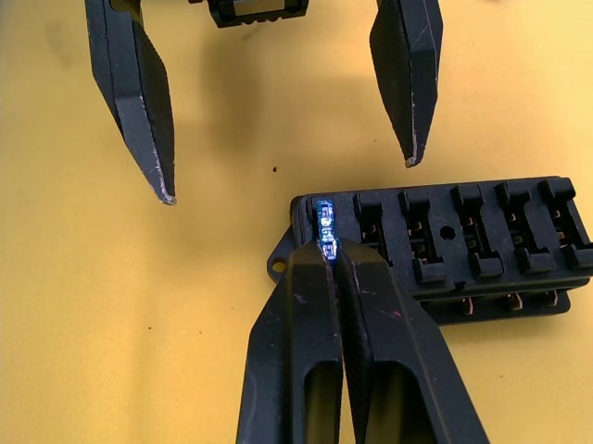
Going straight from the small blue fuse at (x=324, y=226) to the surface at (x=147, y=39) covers 3.1 inches.
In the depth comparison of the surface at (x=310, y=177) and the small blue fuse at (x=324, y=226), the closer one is the small blue fuse at (x=324, y=226).
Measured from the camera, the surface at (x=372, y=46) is 5.2 inches away.
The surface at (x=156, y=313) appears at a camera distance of 5.0 inches.
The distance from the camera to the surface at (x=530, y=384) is 4.9 inches.
